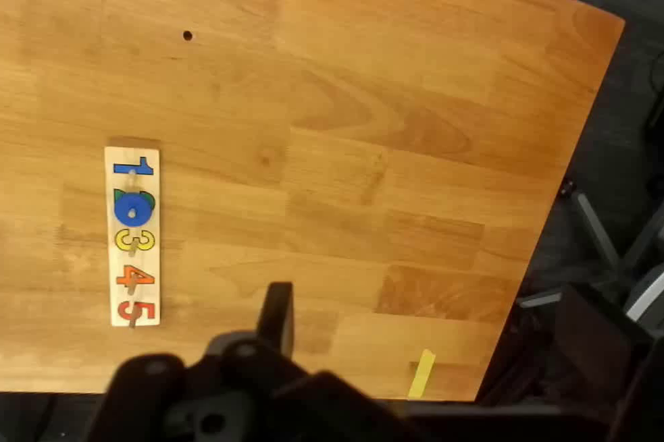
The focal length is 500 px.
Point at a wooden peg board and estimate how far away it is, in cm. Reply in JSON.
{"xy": [130, 162], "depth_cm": 53.1}
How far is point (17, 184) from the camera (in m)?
0.514
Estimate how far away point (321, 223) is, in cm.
61.4
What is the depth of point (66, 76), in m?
0.489
